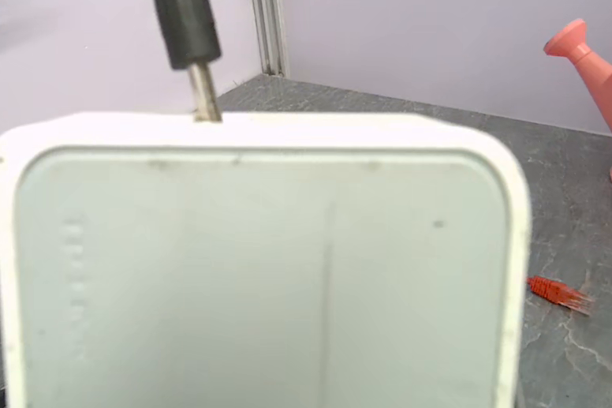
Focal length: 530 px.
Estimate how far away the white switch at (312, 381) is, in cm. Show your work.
True size ≈ 6.5 cm
Edge pixels: (5, 381), (517, 381)
Size in pixels = 517 - 5 = 512 px
Depth = focal length × true size / size in pixels = 530 × 6.5 / 512 = 6.7 cm
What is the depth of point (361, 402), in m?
0.068
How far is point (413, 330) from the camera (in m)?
0.066
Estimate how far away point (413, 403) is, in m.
0.068
